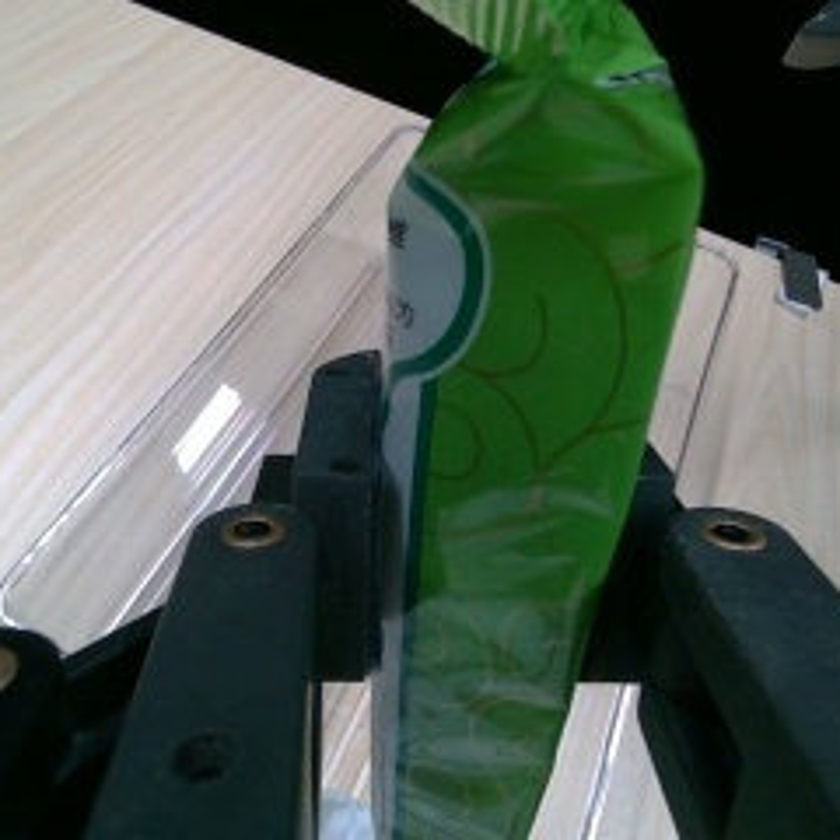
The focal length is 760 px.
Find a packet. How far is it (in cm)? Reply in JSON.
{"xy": [544, 197], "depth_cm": 5.8}
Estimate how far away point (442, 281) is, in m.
0.063
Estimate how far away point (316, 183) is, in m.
0.422
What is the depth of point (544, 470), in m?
0.071
